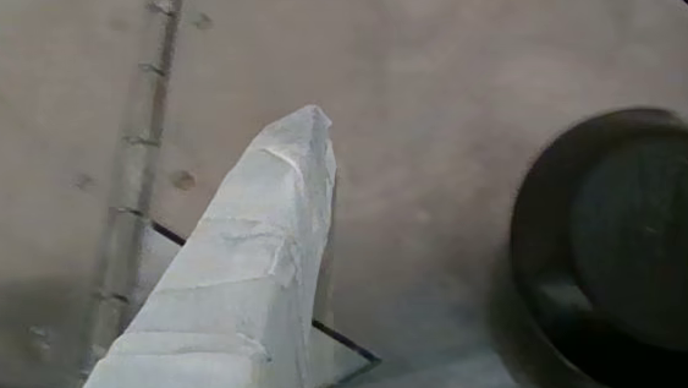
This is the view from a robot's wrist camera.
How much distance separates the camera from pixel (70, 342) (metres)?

0.14

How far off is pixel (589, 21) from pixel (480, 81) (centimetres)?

3

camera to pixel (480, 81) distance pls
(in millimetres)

149

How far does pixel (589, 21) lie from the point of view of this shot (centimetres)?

15

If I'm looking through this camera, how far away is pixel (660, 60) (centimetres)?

15

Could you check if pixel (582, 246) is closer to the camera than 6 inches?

yes

